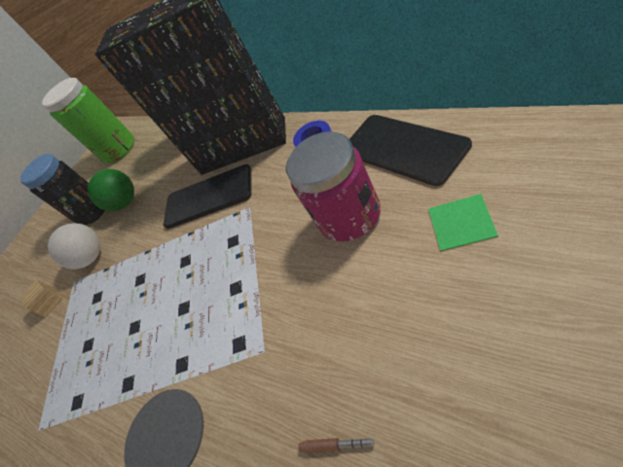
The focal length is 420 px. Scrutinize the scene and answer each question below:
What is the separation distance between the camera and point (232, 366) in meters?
0.44

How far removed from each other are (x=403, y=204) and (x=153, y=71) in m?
0.34

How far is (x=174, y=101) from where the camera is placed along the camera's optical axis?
544 mm

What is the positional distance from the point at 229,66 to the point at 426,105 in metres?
0.63

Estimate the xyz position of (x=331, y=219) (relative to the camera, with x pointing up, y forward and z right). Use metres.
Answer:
(0.015, 0.432, 0.021)

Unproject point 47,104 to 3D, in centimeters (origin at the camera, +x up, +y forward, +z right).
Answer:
(21.0, 68.2, -42.9)

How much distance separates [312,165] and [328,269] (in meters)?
0.12

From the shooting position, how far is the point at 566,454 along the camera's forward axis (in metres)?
0.29

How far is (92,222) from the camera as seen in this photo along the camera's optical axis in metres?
0.69

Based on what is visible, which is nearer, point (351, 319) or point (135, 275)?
point (351, 319)

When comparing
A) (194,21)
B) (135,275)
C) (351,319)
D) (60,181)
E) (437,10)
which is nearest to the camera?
(351,319)

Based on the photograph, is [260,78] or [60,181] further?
[60,181]

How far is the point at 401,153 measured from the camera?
50.1 centimetres

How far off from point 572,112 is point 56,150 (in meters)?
0.89

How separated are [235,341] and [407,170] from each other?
0.891 ft

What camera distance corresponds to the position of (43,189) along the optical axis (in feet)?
2.04

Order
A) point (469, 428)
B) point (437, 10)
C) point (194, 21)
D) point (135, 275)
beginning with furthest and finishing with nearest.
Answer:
point (437, 10), point (135, 275), point (194, 21), point (469, 428)

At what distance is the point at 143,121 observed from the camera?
830 millimetres

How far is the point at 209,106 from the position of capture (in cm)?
55.4

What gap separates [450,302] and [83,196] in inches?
22.50

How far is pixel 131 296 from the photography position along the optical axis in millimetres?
557

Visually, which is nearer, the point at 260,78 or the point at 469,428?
the point at 469,428

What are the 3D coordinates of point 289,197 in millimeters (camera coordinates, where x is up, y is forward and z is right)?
(47, 546, -28)
